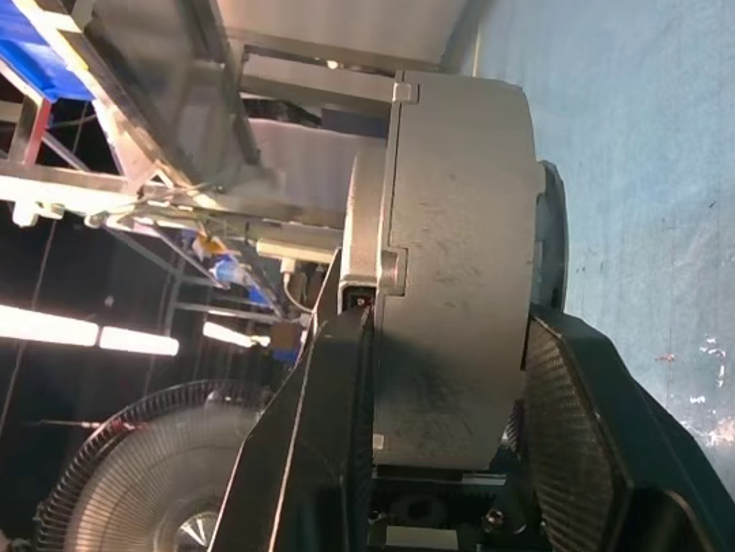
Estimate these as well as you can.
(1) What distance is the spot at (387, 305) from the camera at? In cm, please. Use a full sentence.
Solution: The camera sees the spot at (387, 305) at a depth of 8.7 cm.
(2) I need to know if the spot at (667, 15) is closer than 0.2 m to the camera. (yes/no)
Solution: No.
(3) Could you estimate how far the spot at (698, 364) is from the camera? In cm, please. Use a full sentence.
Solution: The distance between the lens and the spot at (698, 364) is 19.6 cm.
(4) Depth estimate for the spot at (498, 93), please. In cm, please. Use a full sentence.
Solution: The distance from the camera to the spot at (498, 93) is 9.8 cm.
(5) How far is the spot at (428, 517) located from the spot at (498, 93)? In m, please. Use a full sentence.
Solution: The direct distance between the spot at (428, 517) and the spot at (498, 93) works out to 0.092 m.
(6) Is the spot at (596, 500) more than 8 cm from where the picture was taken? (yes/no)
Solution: No.
